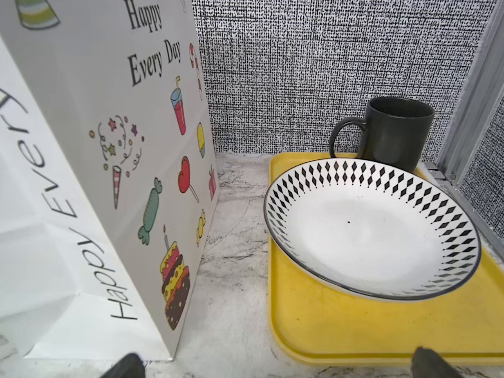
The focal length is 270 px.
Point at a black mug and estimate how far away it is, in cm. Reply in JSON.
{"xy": [395, 124], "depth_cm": 33.1}
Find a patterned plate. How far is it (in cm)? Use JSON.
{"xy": [370, 227], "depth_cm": 30.6}
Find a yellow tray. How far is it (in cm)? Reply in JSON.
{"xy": [480, 325], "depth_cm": 22.4}
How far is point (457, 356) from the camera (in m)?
0.20
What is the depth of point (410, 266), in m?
0.26
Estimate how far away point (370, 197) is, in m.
0.35
